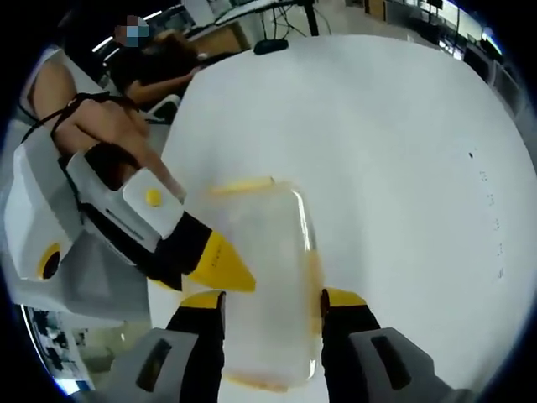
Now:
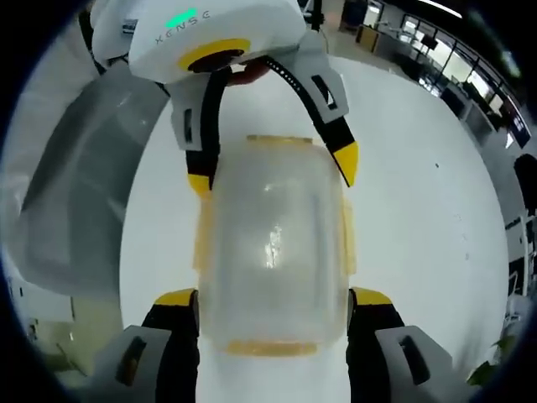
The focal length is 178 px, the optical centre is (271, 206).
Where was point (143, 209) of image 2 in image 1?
hidden
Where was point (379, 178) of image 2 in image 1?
[393, 193]
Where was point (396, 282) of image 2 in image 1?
[399, 323]
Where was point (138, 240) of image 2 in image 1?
hidden
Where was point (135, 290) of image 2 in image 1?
[160, 313]
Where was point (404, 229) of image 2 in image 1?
[420, 259]
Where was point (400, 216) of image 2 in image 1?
[418, 242]
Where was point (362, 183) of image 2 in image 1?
[368, 205]
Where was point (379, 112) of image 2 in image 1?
[394, 94]
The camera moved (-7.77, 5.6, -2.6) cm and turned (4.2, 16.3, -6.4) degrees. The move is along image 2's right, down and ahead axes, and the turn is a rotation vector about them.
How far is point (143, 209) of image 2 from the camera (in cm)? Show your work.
Same point in image 1: hidden, so can't triangulate
Depth by eye ≈ 20.9 cm
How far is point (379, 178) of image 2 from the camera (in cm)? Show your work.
Same point in image 1: (393, 193)
Lens distortion: too large to triangulate
Depth by eye ≈ 23.8 cm
